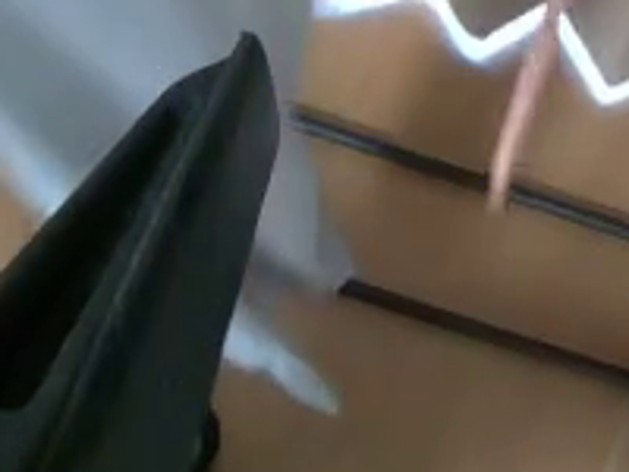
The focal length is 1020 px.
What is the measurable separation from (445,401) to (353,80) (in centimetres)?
36.8

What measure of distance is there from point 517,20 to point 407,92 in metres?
0.15

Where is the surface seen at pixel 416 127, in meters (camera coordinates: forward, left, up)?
(1.156, -0.115, 0.120)

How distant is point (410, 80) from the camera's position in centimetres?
116.7

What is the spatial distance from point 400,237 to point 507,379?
191 millimetres

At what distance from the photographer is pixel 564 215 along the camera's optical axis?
1.12 m

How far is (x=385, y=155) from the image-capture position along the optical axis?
3.772 feet

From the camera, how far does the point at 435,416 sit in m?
1.09

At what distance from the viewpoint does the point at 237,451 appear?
1.11 metres

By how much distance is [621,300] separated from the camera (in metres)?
1.10

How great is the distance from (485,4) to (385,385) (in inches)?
17.43

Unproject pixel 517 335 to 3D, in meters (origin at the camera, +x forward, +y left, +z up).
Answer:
(1.096, -0.216, -0.108)

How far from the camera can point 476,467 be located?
3.540 feet

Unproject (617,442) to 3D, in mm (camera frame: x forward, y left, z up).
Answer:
(1066, -318, -220)

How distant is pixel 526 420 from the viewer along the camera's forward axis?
1.08m

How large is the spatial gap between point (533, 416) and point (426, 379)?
0.391ft

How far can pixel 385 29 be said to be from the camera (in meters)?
1.18
